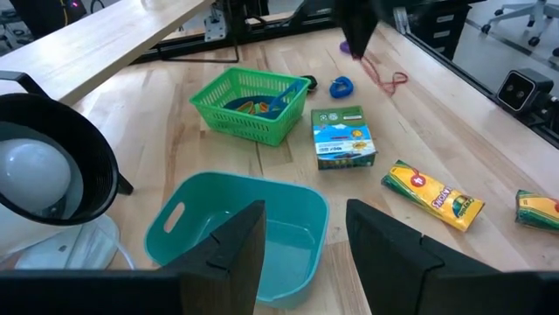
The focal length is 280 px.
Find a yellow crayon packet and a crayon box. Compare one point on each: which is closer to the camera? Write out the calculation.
Yellow crayon packet: pixel (457, 208), depth ~ 27.9 cm
Crayon box: pixel (344, 147), depth ~ 34.9 cm
Depths: 27.9 < 34.9
Answer: yellow crayon packet
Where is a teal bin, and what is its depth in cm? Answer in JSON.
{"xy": [214, 193], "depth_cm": 30.8}
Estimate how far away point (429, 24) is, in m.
0.726
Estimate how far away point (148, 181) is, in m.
0.382
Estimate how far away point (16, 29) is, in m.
3.122
